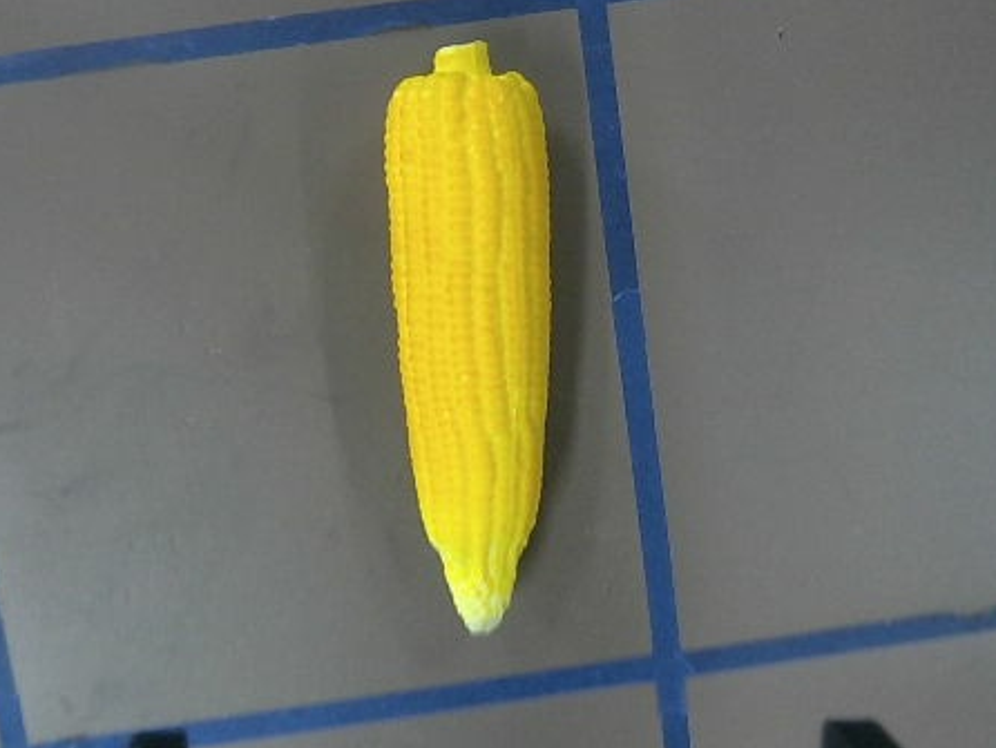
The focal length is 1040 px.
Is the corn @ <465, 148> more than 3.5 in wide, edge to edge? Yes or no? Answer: no
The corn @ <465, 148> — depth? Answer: ~306 mm
